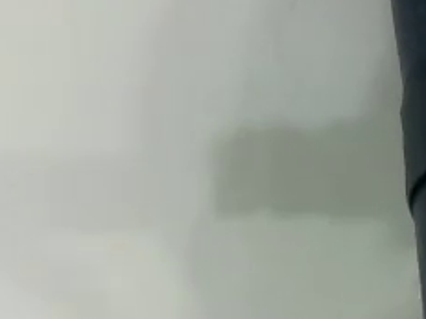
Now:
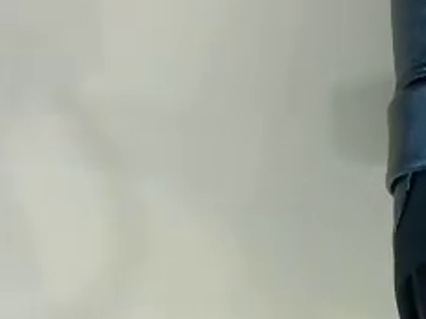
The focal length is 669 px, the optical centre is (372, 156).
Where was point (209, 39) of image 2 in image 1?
out of view
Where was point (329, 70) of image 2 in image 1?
out of view
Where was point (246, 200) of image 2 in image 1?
out of view
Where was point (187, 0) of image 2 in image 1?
out of view
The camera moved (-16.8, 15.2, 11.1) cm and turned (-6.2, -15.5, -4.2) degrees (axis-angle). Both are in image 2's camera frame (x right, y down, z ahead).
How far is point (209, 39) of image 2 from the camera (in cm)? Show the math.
In image 1: out of view, so can't triangulate
Estimated depth: about 25.5 cm
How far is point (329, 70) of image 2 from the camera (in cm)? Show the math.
In image 1: out of view, so can't triangulate
Estimated depth: about 24.7 cm
